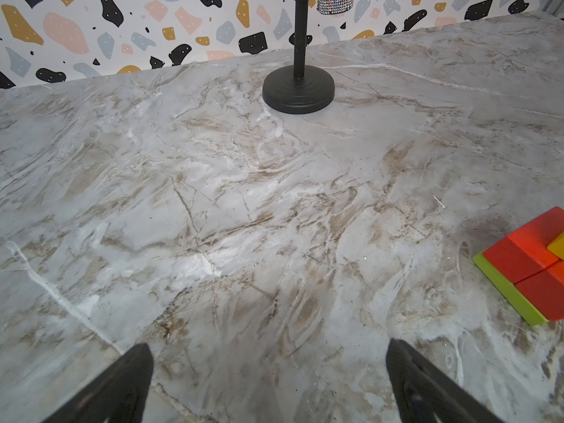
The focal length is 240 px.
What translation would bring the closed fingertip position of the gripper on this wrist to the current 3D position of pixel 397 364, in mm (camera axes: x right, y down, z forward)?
(47, -3, -6)

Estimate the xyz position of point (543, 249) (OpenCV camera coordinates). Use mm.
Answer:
(192, 26, 183)

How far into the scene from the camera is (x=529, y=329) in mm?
193

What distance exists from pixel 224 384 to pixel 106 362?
9.7 cm

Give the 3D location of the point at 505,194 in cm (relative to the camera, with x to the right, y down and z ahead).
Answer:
(24.2, -1.7, 27.1)

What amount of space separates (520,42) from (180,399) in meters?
0.734

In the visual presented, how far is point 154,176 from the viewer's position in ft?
0.968

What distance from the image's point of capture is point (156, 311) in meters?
0.201

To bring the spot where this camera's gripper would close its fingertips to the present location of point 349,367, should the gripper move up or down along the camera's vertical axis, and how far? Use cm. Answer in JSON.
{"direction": "down", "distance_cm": 5.5}

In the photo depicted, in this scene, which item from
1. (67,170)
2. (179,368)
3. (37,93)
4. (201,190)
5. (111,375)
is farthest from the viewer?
(37,93)

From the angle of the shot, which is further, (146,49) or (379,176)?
(146,49)

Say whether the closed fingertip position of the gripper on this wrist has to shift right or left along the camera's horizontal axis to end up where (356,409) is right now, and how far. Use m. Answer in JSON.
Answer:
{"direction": "right", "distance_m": 0.057}

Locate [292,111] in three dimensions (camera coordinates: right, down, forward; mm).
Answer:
(15, -138, 362)

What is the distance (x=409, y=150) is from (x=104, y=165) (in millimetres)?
397

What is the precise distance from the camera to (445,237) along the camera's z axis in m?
0.241

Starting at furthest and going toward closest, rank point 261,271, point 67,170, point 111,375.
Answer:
point 67,170 → point 261,271 → point 111,375

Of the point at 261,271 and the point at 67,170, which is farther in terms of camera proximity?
the point at 67,170

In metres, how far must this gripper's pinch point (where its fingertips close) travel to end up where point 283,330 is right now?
0.108

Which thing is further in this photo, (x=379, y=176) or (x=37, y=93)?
(x=37, y=93)

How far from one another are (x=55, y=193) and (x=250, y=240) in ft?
0.836

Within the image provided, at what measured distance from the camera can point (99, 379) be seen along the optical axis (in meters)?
0.069

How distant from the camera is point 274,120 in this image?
0.357m

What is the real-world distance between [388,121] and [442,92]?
11.8cm

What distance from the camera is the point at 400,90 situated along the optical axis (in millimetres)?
393

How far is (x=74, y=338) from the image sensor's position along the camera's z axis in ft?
0.620

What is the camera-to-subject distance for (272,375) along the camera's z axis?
0.175 meters

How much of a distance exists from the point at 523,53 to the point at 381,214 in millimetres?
458
